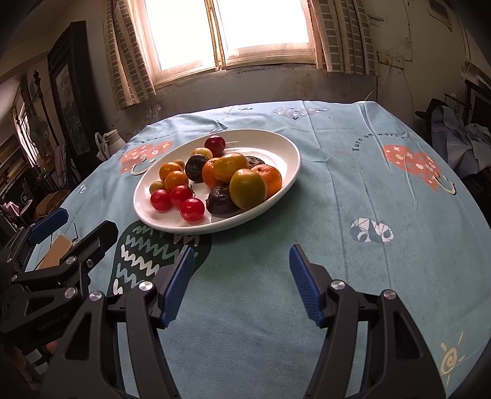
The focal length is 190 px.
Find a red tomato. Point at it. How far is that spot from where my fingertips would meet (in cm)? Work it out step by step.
Where the fingertips would meet: at (244, 252), depth: about 12.9 cm
Red tomato: at (191, 211), depth: about 21.0 cm
Forward = object depth - fingertip depth = 21.0 - 12.9 = 8.1 cm
Right of the fingertips: about -6.0 cm
Down from the fingertips: about -2.5 cm
Distance = sqrt(forward^2 + right^2 + down^2) = sqrt(8.1^2 + (-6.0)^2 + (-2.5)^2) = 10.4 cm
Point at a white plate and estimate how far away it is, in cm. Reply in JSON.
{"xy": [278, 153], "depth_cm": 29.2}
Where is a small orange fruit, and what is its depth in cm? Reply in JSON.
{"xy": [270, 173], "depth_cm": 21.3}
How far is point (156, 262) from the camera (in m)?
0.193
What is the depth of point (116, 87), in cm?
82.4
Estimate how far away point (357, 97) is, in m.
0.823
